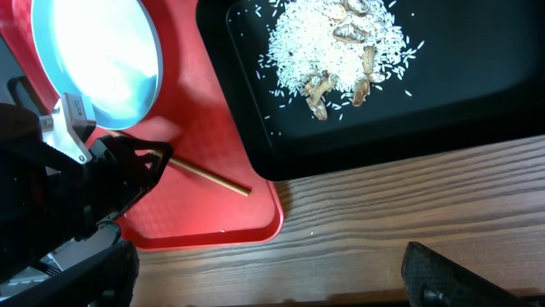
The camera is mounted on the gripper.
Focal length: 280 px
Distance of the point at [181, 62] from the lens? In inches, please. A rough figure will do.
about 12 inches
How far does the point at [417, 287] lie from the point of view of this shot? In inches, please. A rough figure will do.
about 3 inches
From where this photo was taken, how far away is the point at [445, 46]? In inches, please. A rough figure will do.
about 9 inches
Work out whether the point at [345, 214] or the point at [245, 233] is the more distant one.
the point at [245, 233]
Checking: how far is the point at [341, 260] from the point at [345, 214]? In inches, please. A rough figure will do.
about 3 inches
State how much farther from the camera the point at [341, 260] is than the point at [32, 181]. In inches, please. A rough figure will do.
about 6 inches
